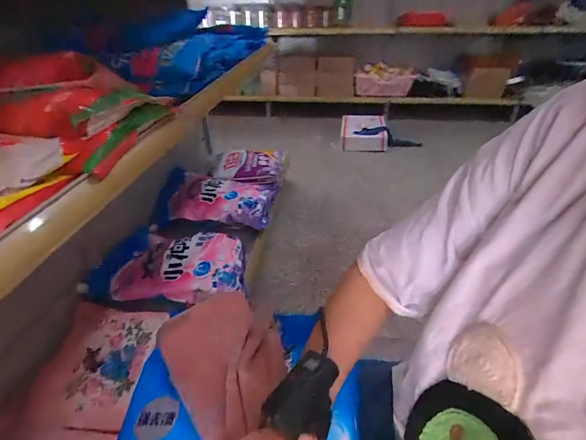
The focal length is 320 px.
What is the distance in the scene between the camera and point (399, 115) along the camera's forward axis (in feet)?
7.267

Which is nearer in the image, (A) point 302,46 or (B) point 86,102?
(B) point 86,102

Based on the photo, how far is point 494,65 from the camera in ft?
7.604

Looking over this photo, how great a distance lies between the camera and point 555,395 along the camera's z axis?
18.9 centimetres

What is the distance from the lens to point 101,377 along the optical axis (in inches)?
25.24

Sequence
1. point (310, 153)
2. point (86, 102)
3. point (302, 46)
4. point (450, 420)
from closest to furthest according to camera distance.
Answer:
1. point (450, 420)
2. point (86, 102)
3. point (310, 153)
4. point (302, 46)

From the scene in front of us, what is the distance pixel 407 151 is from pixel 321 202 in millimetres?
869

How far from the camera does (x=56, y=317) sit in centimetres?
69.0

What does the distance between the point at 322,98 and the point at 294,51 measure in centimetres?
40.7

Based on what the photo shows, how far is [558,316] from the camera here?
19.8 cm

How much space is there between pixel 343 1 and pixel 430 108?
3.403 ft

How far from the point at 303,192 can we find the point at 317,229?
0.619 ft

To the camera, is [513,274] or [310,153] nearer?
[513,274]

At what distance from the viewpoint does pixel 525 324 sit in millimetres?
217

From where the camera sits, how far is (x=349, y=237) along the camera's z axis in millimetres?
1245

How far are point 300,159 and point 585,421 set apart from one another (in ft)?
6.030

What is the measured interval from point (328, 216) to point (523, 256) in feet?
4.202

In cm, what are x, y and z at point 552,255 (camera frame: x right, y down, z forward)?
(16.9, 2.3, 20.8)

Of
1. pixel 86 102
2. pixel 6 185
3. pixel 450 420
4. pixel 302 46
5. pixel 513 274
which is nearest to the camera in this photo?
pixel 513 274

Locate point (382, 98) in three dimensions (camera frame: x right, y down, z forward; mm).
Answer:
(683, -928, 2443)

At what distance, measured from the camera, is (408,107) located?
228.2 cm

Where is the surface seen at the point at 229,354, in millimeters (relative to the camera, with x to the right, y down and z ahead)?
(-74, 157, 373)

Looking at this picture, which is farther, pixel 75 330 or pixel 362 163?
pixel 362 163
